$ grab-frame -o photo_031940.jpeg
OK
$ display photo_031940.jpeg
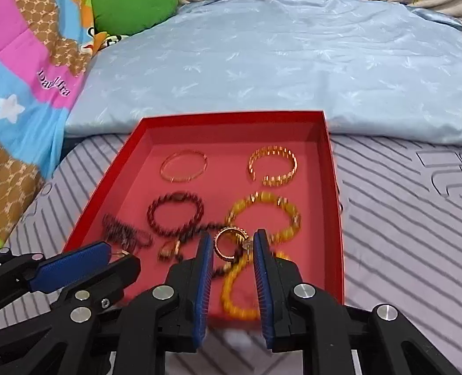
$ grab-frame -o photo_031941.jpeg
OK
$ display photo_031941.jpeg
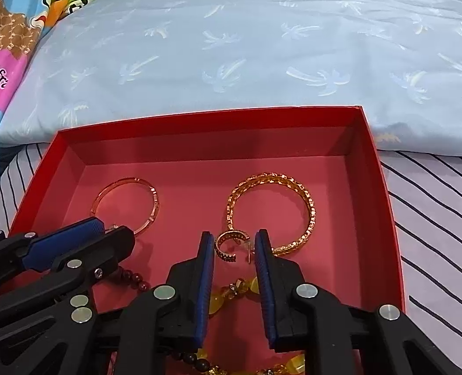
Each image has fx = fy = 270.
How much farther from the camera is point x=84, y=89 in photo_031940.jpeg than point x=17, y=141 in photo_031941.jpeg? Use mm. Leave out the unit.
235

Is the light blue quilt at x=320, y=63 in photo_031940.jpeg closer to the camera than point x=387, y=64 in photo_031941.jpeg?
No

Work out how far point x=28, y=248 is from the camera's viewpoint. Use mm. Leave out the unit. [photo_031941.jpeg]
109

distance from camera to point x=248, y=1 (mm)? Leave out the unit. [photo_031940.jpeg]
805

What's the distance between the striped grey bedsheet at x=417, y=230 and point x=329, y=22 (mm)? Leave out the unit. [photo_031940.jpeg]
630

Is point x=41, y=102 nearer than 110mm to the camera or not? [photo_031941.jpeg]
No

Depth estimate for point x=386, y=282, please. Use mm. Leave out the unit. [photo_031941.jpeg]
112

